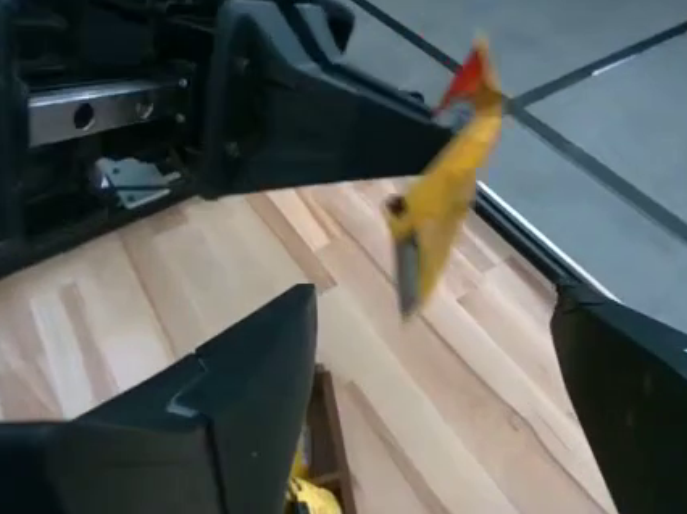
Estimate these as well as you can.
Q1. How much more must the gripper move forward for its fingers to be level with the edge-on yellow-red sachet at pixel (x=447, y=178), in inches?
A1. 1.5 in.

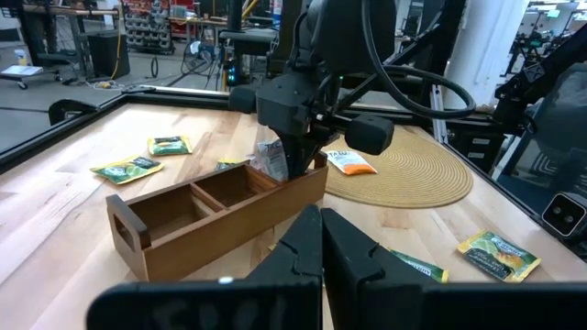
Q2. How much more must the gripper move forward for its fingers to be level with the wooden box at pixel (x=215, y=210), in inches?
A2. 6.8 in.

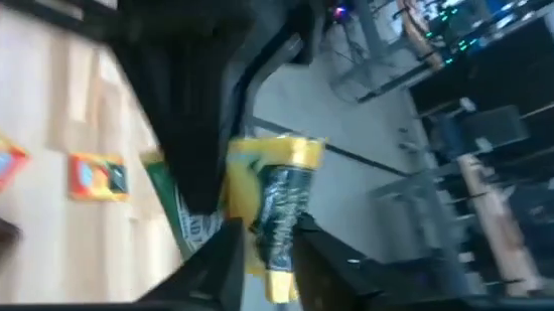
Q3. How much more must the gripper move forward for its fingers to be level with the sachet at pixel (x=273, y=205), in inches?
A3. 0.3 in.

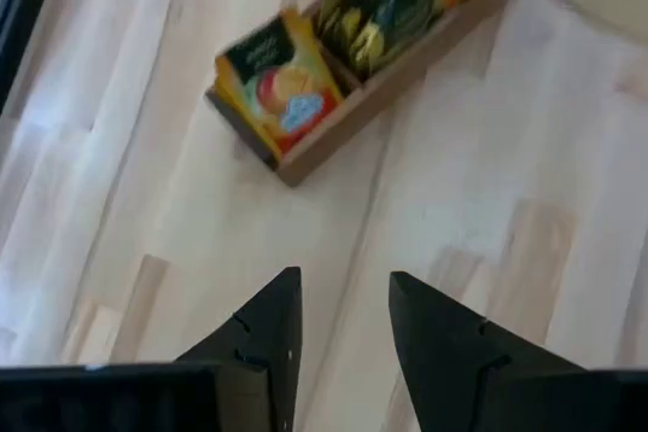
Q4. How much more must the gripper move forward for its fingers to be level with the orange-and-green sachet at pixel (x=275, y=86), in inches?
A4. 6.6 in.

